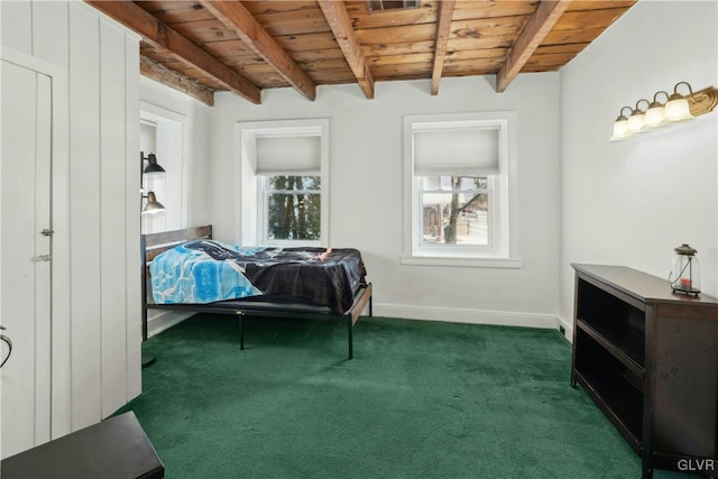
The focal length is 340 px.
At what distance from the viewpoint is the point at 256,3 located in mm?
2279

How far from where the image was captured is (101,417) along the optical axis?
1.98 m

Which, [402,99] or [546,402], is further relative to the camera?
[402,99]

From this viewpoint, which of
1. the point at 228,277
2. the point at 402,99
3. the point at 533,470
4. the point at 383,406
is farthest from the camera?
the point at 402,99

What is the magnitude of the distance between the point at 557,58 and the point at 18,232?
403 centimetres

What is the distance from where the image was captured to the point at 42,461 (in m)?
0.78

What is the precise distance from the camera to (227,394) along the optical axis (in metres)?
2.23

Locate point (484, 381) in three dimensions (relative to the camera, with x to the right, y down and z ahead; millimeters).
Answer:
(866, 986, 2385)

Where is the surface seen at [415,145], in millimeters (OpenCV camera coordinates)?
(617, -1027, 3754)

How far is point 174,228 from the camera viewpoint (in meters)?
3.65

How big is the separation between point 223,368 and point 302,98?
291cm

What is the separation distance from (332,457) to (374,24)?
9.17ft

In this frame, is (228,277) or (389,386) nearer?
(389,386)

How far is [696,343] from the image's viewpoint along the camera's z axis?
149cm

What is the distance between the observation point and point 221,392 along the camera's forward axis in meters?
2.26

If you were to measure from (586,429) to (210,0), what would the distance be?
315cm

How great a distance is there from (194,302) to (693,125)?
3.53 meters

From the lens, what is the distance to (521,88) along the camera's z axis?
11.3ft

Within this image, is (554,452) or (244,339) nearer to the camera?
(554,452)

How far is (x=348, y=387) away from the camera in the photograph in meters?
2.32

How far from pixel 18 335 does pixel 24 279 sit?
0.26m

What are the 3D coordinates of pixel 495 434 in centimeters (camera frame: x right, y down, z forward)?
(73, 104, 184)

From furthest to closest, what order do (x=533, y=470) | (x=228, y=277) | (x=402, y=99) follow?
(x=402, y=99), (x=228, y=277), (x=533, y=470)
